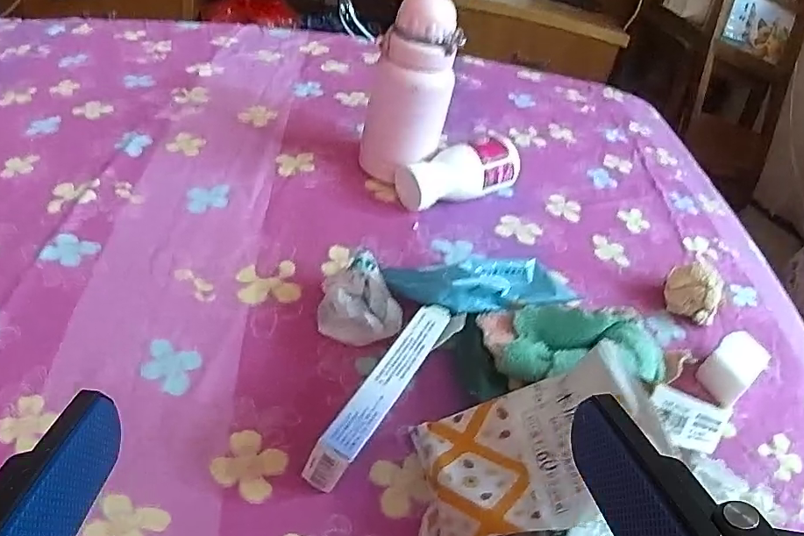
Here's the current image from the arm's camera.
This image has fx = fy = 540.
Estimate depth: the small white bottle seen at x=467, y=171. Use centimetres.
around 44.0 centimetres

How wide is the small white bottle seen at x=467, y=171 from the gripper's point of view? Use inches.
around 1.8 inches

